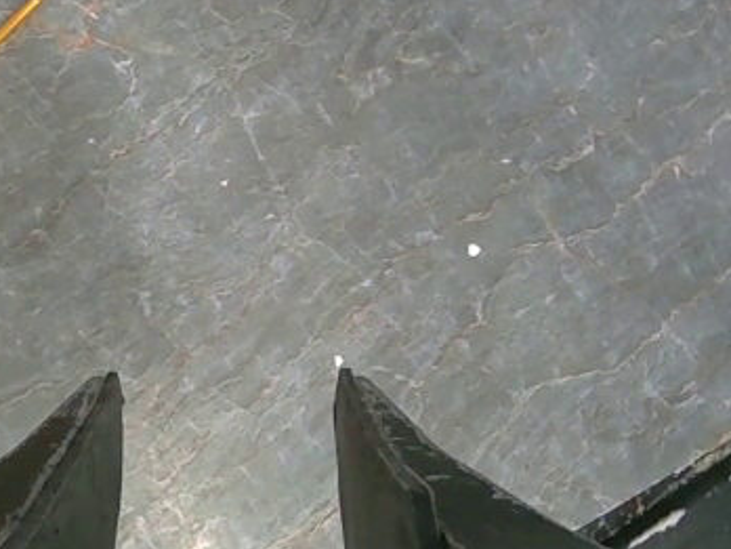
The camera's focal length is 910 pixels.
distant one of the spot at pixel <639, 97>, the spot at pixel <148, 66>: spot at pixel <639, 97>
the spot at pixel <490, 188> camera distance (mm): 486
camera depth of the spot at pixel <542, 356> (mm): 483
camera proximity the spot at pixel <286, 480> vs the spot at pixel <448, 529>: spot at pixel <448, 529>
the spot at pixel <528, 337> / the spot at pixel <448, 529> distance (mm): 401
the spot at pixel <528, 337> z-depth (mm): 480
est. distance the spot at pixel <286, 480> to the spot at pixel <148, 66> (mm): 195
